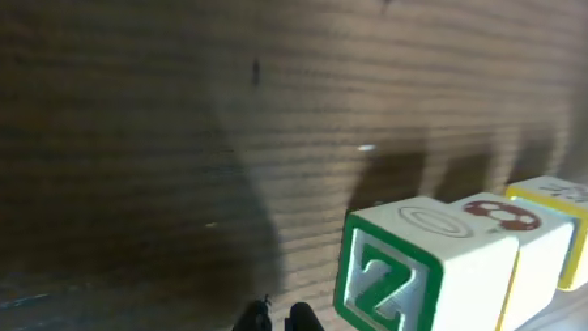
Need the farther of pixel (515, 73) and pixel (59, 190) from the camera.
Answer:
pixel (515, 73)
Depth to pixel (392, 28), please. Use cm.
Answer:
approximately 10 cm
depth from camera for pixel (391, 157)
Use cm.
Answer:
approximately 12 cm
